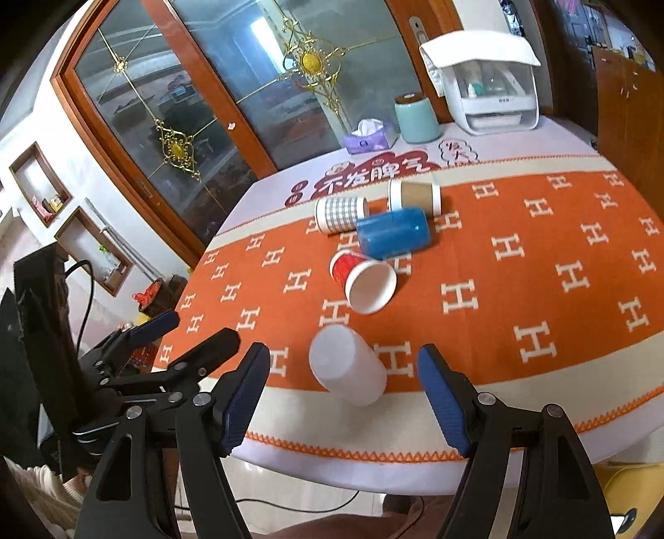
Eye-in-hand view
(1) Does the white cup near 344,365 fit in 0.037 m of space side to side?
(1) No (2) Yes
Solution: 1
(2) Would you say the teal jar near 418,124 or the white cup near 344,365 is farther from the camera?
(1) the white cup (2) the teal jar
Solution: 2
